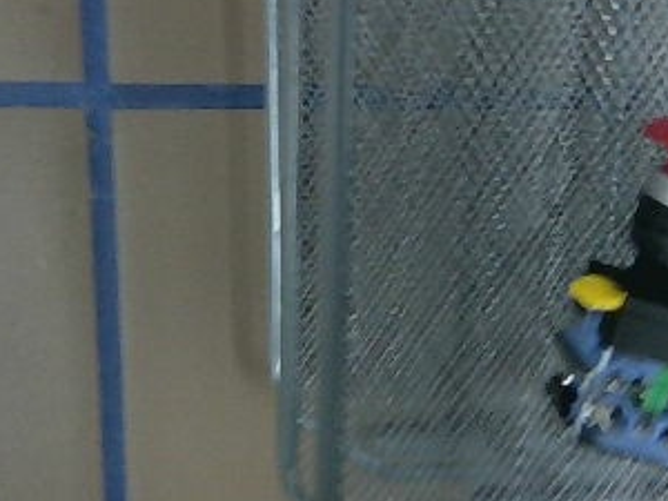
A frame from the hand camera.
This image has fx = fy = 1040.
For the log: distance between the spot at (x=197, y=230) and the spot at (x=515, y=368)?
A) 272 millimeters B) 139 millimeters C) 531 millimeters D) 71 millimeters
B) 139 millimeters
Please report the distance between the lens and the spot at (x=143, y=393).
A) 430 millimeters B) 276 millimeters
A) 430 millimeters
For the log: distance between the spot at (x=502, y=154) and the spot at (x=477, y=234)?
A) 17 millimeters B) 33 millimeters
B) 33 millimeters
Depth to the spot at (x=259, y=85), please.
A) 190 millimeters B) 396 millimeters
B) 396 millimeters
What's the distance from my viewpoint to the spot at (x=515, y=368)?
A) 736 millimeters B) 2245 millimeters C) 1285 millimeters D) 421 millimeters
D) 421 millimeters
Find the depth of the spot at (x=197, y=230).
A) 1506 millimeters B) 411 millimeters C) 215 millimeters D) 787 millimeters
B) 411 millimeters
